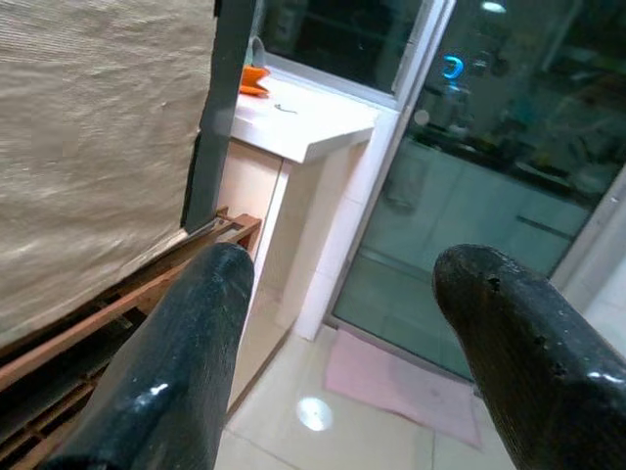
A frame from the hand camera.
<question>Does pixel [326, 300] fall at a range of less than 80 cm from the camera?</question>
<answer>Nope.</answer>
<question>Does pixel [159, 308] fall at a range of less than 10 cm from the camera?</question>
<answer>Yep.</answer>
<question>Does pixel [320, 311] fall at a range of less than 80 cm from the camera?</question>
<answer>Nope.</answer>
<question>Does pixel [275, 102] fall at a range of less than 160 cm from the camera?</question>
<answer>Yep.</answer>
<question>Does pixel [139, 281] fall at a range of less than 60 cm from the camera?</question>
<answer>Yep.</answer>
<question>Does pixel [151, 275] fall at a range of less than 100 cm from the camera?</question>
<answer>Yep.</answer>
